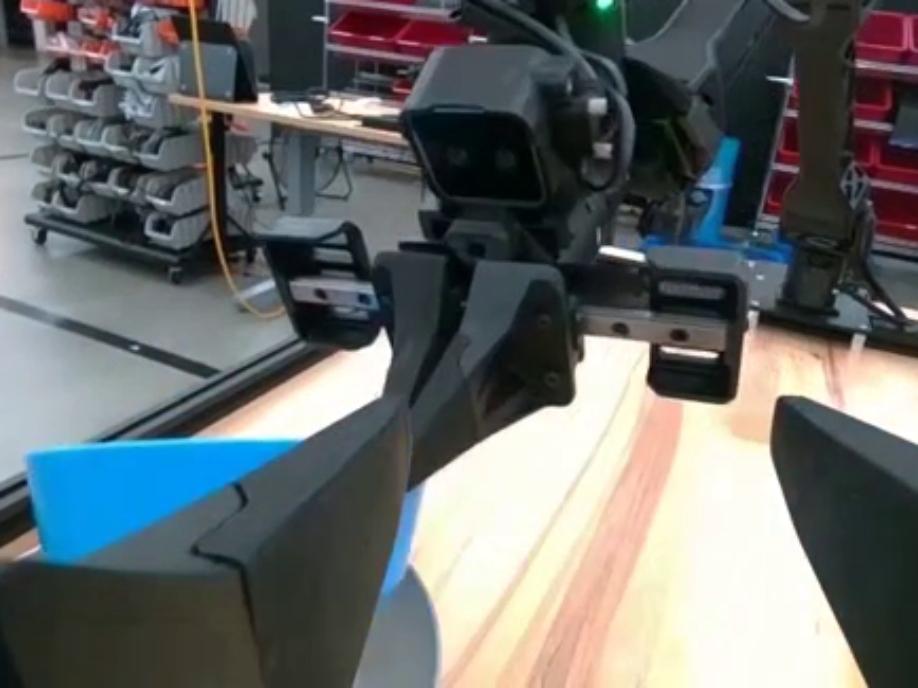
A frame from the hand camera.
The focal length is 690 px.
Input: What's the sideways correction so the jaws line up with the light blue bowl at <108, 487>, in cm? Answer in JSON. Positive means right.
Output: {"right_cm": -11.0}
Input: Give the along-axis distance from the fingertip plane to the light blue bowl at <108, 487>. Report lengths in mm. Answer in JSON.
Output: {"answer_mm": 39}
